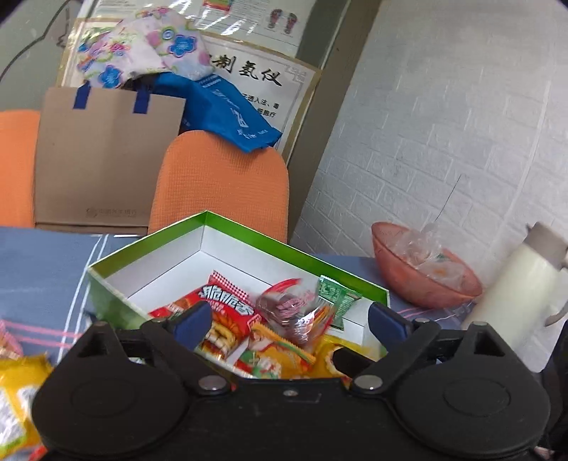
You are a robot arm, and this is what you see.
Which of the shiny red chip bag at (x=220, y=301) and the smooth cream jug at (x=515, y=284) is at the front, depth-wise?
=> the shiny red chip bag
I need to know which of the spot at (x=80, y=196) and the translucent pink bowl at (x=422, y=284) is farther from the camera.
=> the spot at (x=80, y=196)
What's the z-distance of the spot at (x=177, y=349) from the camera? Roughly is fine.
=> 7 centimeters
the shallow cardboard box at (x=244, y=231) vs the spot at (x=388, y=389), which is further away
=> the shallow cardboard box at (x=244, y=231)
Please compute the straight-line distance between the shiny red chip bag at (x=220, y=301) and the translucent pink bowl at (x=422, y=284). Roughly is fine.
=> 30 centimeters
